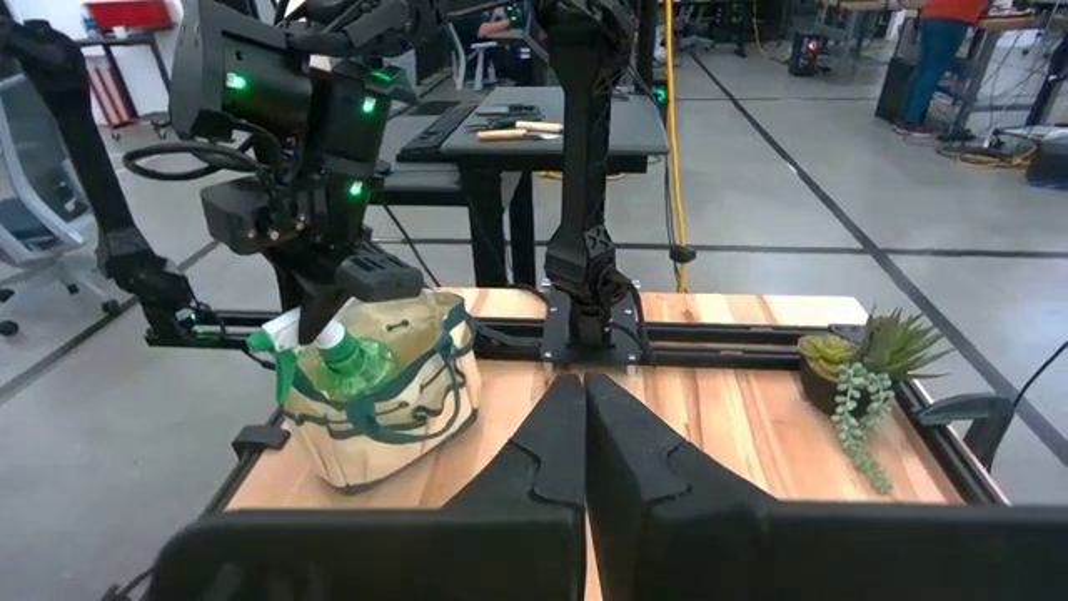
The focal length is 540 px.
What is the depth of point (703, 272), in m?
2.69
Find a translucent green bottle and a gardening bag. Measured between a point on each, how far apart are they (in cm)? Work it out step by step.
Translucent green bottle: at (342, 361), depth ≈ 48.3 cm
Gardening bag: at (382, 419), depth ≈ 48.4 cm
Offset across the image ≈ 6.3 cm
Depth offset = 48.4 − 48.3 = 0.1 cm
Straight-line distance = √(offset across the image² + depth offset²) = √(6.3² + 0.1²) = 6.3 cm
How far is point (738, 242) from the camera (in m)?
2.95
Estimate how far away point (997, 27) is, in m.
3.90
